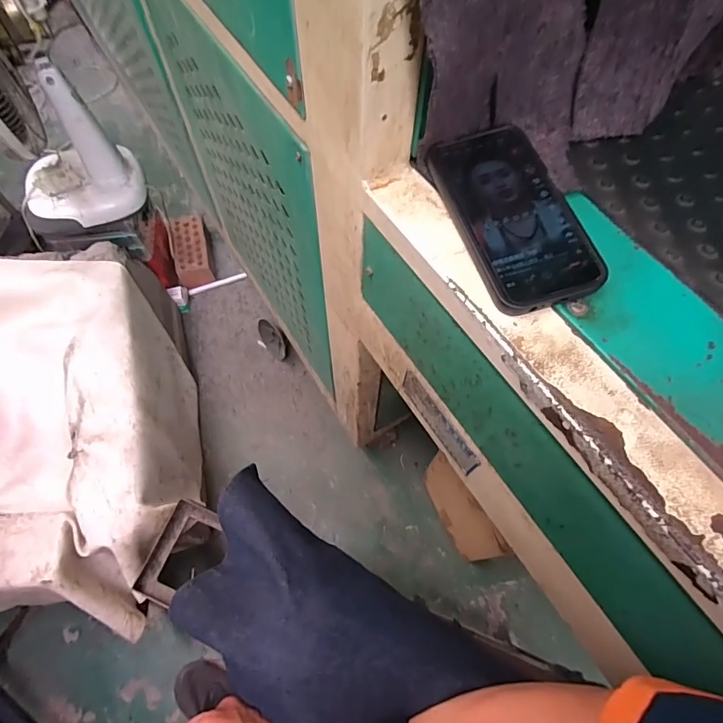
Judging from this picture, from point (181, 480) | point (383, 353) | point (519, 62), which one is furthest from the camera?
point (181, 480)

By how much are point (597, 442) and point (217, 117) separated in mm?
727

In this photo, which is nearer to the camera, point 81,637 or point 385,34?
point 385,34

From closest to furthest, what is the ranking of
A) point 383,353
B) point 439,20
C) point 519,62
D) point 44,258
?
point 439,20 → point 519,62 → point 383,353 → point 44,258

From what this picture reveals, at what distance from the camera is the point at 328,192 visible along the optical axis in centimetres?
44.5

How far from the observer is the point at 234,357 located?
51.84 inches

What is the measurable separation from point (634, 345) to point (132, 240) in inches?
48.11

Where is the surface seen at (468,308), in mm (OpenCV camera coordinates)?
(78, -38, 320)

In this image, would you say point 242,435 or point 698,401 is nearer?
point 698,401

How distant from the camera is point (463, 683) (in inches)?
12.01

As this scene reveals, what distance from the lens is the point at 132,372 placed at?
0.92 m

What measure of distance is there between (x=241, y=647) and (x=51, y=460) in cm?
82.1

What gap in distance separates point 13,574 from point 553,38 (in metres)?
1.06

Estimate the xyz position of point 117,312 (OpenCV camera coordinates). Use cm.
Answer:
(-56.0, -10.9, 96.6)

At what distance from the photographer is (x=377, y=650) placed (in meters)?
0.30

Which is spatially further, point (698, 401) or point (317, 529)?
point (317, 529)

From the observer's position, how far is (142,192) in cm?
114.3

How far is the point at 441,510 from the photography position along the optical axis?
106.2cm

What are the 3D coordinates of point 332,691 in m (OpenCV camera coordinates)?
(-0.021, 0.238, 0.287)

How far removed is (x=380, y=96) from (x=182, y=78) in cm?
65.4

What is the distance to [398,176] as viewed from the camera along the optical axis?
37.7 centimetres

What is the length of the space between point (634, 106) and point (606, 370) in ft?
0.88

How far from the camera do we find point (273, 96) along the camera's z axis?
44.0cm
